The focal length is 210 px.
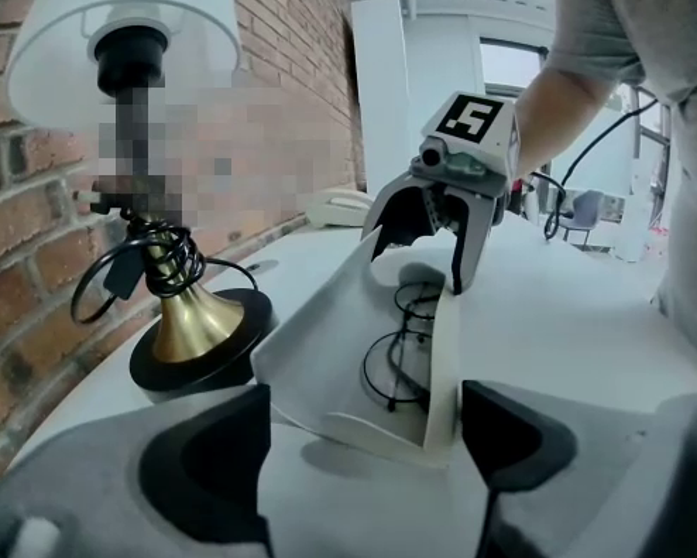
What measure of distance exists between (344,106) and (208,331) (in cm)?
123.2

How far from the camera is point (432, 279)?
199mm

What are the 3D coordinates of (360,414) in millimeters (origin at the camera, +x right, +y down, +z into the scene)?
(5, 75, 106)

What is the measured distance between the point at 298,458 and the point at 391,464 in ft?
0.151

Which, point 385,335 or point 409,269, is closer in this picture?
point 385,335

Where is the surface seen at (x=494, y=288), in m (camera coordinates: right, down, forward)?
(0.155, 0.010, 0.196)

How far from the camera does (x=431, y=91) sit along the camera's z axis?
1.484 metres

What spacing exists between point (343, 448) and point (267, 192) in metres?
0.509

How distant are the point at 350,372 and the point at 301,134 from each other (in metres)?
0.691

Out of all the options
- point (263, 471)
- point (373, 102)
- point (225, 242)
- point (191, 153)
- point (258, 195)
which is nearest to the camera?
point (263, 471)

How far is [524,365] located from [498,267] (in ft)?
0.544

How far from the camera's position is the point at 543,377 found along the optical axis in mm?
97

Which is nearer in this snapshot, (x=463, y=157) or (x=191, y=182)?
(x=463, y=157)

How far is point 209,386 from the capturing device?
117mm

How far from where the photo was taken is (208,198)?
320 millimetres

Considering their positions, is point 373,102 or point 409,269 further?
point 373,102

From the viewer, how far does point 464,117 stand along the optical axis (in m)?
0.161

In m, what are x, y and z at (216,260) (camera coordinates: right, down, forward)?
(-0.124, -0.018, 0.187)

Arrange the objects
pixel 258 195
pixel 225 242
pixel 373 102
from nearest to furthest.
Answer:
pixel 225 242 < pixel 258 195 < pixel 373 102

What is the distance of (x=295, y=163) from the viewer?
572mm

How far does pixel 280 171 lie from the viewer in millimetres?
507

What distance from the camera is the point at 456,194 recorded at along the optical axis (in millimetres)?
182

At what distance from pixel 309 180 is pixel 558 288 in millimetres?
690
